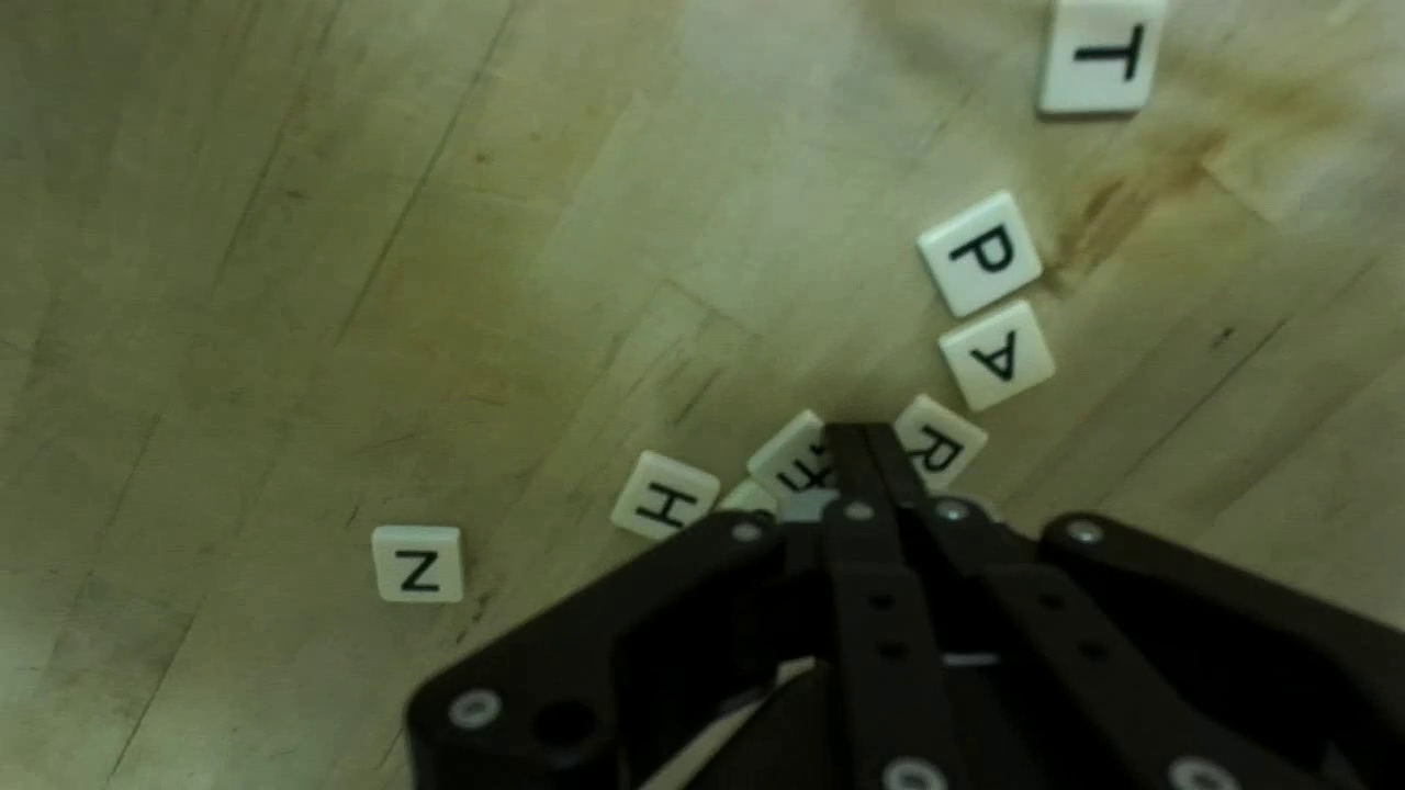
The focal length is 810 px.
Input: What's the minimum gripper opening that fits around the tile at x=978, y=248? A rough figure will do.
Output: roughly 2 cm
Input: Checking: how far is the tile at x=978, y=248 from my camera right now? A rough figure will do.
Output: roughly 15 cm
